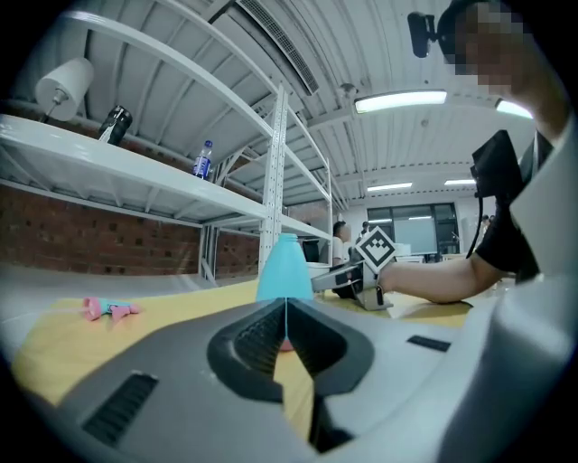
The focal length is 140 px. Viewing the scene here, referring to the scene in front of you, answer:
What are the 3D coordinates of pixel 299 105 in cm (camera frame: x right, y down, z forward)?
(12.6, -153.4, 130.3)

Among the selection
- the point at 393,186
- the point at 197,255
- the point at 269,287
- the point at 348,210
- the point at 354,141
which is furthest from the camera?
the point at 348,210

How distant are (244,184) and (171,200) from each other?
83.4 cm

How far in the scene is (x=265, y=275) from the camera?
16.7 centimetres

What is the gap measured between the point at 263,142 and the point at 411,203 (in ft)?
17.93

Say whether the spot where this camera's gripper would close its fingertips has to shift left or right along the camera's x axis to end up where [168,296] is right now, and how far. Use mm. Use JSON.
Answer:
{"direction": "left", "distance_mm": 269}

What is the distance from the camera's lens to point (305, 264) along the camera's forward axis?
0.590ft

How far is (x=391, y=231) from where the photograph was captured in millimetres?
4358

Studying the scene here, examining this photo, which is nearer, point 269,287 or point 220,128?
point 269,287

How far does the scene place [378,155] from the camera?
95.10 inches

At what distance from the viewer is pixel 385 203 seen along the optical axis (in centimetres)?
443.0

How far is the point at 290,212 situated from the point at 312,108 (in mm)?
1612

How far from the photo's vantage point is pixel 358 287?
255mm

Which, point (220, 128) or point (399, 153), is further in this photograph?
point (399, 153)

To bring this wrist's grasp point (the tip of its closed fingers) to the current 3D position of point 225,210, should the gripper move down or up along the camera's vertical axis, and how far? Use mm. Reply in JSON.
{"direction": "up", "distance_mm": 142}

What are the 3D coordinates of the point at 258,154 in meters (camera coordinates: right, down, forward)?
(-0.330, -0.848, 1.356)

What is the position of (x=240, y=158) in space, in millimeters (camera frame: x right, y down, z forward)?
(-494, -746, 1255)

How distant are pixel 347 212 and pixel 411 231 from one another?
255.1 centimetres

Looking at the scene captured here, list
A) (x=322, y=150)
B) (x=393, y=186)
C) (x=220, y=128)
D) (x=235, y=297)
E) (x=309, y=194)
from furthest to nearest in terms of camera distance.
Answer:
(x=393, y=186) → (x=322, y=150) → (x=309, y=194) → (x=220, y=128) → (x=235, y=297)

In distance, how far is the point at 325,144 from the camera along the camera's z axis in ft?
7.74

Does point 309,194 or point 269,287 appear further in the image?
point 309,194

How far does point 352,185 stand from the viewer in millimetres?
3941

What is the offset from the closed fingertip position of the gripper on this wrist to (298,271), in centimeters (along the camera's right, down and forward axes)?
(0.4, -0.3, 5.6)

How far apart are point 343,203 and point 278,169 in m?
4.26

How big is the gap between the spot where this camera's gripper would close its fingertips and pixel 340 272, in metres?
0.17

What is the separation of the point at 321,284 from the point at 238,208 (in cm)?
33.3

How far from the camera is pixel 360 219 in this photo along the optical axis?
485.3 centimetres
